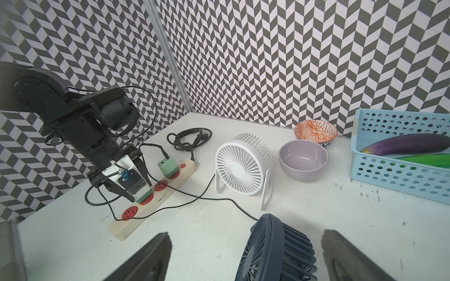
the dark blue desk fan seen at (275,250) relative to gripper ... right: 4.2 cm / down: 8.0 cm / forward: 4.2 cm
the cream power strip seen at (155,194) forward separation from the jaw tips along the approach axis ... 25.4 cm
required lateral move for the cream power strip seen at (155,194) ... left
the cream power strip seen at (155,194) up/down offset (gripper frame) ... down: 20.5 cm
